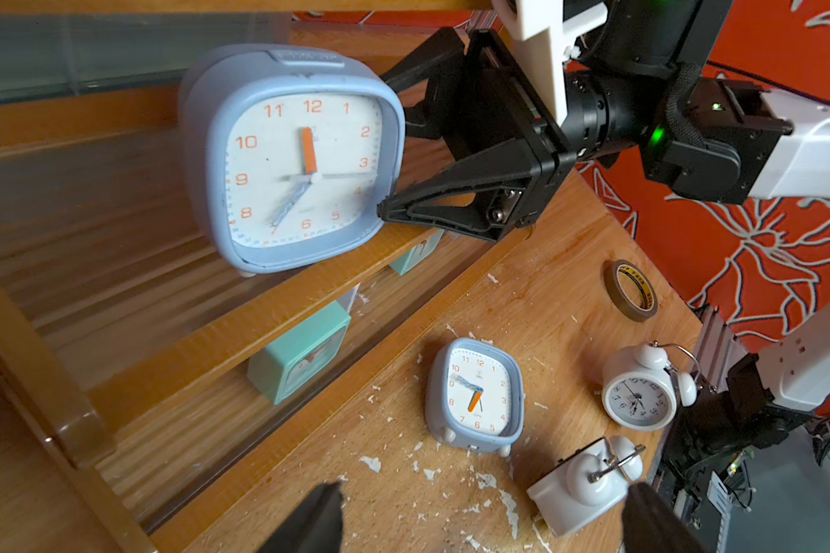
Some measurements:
gripper-frame in-plane fingertip move to the light-blue rounded-square alarm clock located at (289, 115) (inches; positive means right and up) = -3, +2
the light-blue rounded-square alarm clock located at (289, 115) forward offset from the fingertips along the approach axis (inches) = 5
